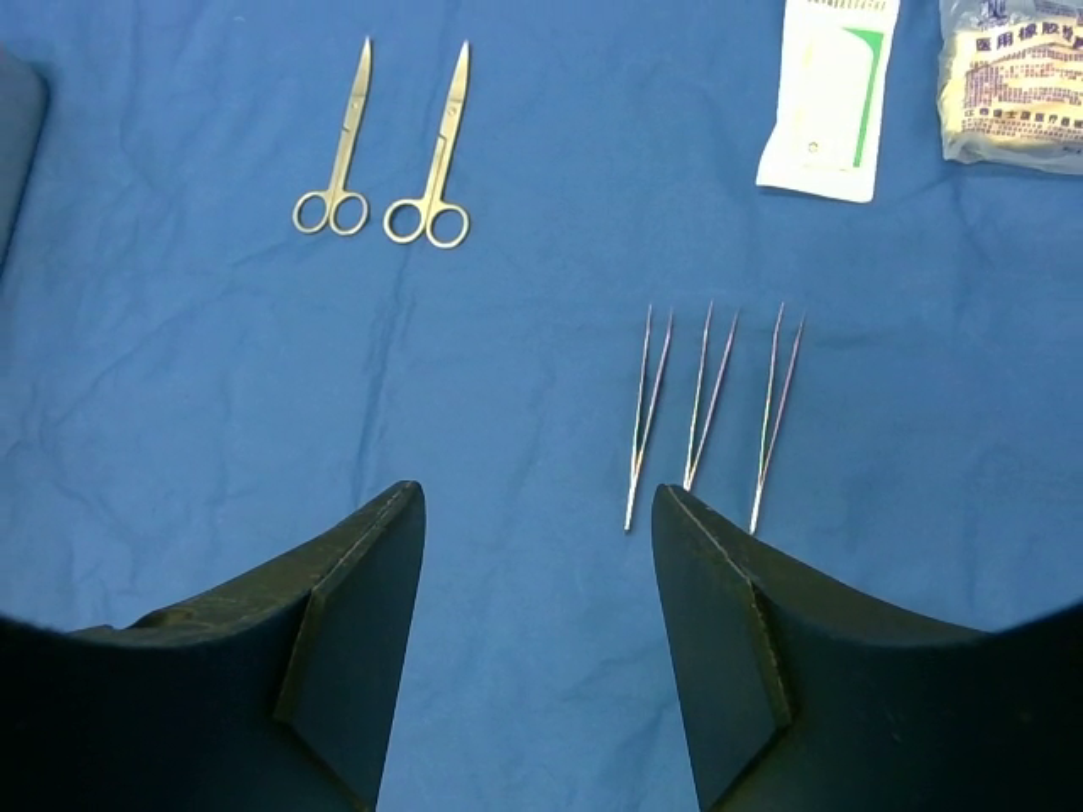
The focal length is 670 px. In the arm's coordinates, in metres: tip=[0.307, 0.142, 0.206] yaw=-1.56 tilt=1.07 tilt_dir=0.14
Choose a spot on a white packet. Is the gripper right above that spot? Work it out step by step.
White packet: pixel (821, 151)
Spot straight below the gripper: (622, 511)
Error right in the picture ≈ 0.111 m
Error up in the picture ≈ 0.191 m
Picture right, in the arm's axes = (cos(yaw), sin(yaw)) = (cos(-1.56), sin(-1.56)) = (0.011, -1.000)
Picture up, in the arm's axes = (-sin(yaw), cos(yaw)) = (1.000, 0.011)
Move = error right · picture right + error up · picture up = 0.111 · (0.011, -1.000) + 0.191 · (1.000, 0.011) = (0.192, -0.109) m
Goal = tip + move = (0.307, 0.142) + (0.192, -0.109) = (0.499, 0.033) m
Distance to move = √(0.192² + (-0.109)²) = 0.221 m
Lined up (within 0.02 m)? 0.221 ≥ 0.02, so no
